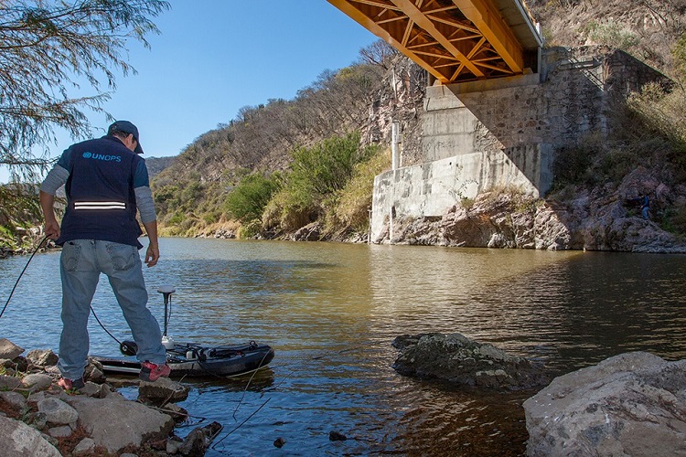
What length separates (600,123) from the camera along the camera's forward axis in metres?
22.0

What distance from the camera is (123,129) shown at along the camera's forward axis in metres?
3.82

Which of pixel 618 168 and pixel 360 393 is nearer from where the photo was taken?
pixel 360 393

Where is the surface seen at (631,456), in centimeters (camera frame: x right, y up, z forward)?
(121, -96, 246)

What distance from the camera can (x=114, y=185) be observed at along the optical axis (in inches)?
142

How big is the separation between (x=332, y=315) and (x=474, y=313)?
1.80 m

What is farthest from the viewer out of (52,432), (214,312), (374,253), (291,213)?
(291,213)

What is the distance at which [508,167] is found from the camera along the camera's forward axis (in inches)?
862

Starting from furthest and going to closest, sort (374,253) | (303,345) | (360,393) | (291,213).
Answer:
(291,213) > (374,253) > (303,345) > (360,393)

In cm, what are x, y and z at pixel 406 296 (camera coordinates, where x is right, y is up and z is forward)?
(97, -104, 898)

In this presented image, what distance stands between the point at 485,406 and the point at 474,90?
21.3 meters

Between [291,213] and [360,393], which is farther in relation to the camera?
[291,213]

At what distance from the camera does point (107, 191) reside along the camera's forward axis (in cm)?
359

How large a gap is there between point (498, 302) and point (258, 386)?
15.5 feet

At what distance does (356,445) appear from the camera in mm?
3271

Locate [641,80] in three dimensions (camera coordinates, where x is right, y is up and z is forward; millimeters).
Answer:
(11511, 5694, 22625)

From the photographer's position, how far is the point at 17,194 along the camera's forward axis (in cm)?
459

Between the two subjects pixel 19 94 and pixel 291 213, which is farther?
pixel 291 213

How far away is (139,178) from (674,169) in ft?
66.3

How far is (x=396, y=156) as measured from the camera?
28656mm

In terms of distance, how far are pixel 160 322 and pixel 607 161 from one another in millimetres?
18246

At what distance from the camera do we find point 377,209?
2775 centimetres

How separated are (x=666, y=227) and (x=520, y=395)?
54.4 feet
